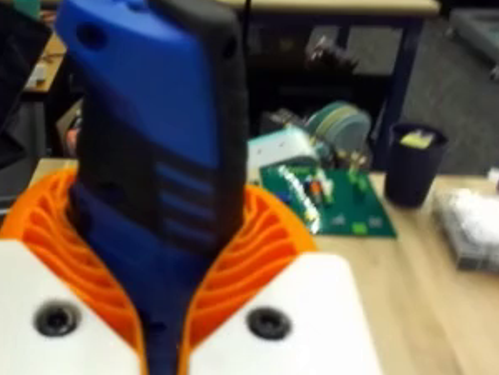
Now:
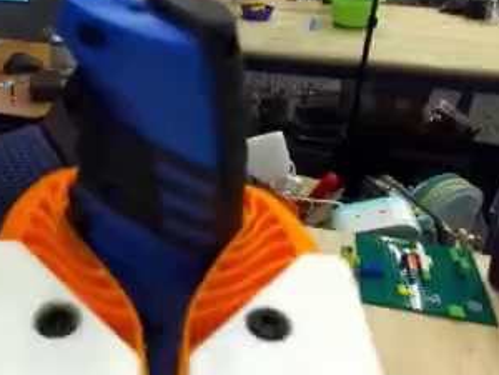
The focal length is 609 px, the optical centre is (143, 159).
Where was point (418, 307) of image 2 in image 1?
[324, 229]
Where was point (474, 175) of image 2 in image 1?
[360, 102]
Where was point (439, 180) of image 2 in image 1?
[330, 110]
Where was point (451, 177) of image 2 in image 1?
[340, 105]
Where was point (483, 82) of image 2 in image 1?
[359, 17]
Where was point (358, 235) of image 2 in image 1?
[261, 169]
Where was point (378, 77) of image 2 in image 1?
[263, 18]
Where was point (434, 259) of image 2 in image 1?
[335, 183]
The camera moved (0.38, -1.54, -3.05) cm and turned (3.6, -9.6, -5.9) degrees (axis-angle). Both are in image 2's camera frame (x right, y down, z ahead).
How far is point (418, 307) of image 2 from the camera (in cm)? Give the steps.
Match in image 1: (324, 229)
Lens distortion: small
Without the rotation = (324, 229) rotated by (-3.6, 9.6, 5.9) degrees = (433, 299)
Disparity in x = 433 − 418 = 15 px
Pixels from centre = 433 − 143 = 290 px
Depth = (focal length × move right − pixels from centre × move ahead) ÷ disparity = (609 × 0.38 − 290 × (-3.05)) ÷ 15 = (231.42 − (-884.5)) ÷ 15 = 1115.92 ÷ 15 = 74.4 cm
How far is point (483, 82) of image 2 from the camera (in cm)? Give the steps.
Match in image 1: (359, 17)
Lens distortion: small
Without the rotation = (359, 17) rotated by (-3.6, 9.6, 5.9) degrees = (492, 77)
Disparity in x = 492 − 483 = 9 px, too small to triangulate
Depth by eye ≈ 197.0 cm
